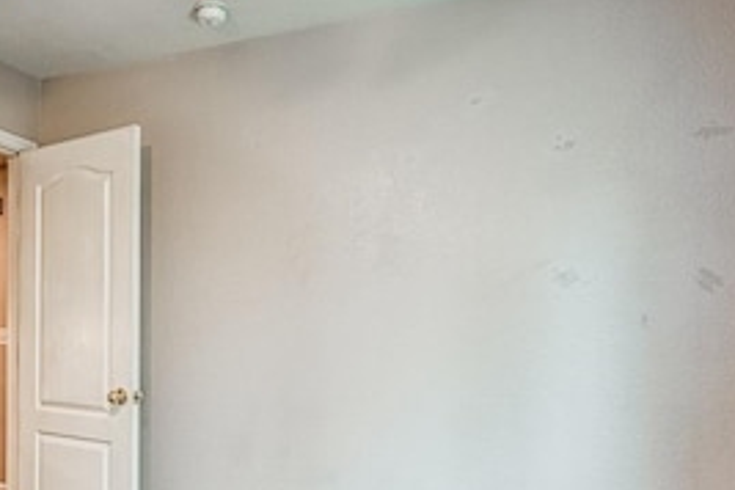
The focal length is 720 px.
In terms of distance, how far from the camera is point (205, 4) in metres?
2.76

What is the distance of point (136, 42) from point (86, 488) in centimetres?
192

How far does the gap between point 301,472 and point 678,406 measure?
1316 mm

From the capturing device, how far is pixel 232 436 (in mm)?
2903

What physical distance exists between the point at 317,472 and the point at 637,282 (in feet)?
4.28

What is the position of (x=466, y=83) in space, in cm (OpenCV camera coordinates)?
(31, -55, 282)

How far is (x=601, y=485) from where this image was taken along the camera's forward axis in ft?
8.22

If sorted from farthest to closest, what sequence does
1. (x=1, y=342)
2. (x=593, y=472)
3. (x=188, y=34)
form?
(x=1, y=342)
(x=188, y=34)
(x=593, y=472)

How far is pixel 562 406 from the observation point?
257 cm

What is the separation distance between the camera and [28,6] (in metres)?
2.66

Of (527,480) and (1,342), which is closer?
(527,480)

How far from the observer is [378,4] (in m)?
2.86

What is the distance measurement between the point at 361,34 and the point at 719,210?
4.51 feet

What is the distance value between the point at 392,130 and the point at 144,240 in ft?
3.85

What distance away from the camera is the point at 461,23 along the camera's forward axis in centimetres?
285

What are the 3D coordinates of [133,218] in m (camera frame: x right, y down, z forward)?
(-0.98, -0.11, 2.88)

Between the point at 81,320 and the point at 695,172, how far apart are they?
2.33 metres

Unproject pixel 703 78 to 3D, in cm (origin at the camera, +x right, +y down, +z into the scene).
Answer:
(100, -49, 261)

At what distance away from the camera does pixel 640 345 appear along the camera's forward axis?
8.32ft

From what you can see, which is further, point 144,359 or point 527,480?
point 144,359

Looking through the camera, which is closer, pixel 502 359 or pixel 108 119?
pixel 502 359

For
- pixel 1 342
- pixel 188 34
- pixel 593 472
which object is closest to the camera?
pixel 593 472

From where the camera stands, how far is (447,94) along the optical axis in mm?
2827
